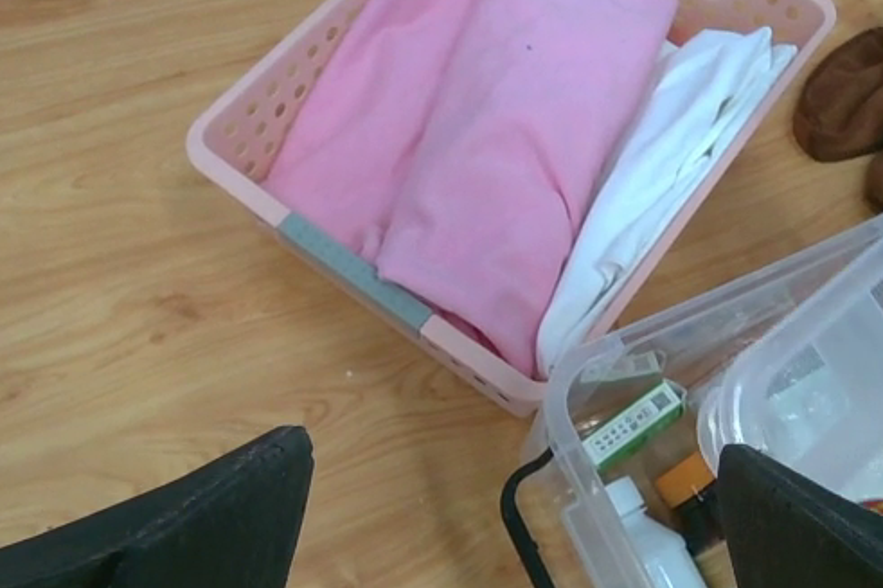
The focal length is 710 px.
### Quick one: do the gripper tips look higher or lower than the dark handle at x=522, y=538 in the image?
Higher.

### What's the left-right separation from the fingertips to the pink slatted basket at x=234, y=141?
142mm left.

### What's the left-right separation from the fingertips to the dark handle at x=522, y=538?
3mm right.

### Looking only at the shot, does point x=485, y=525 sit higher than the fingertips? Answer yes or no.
No.

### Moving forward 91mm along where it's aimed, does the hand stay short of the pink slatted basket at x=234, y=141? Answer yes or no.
Yes.

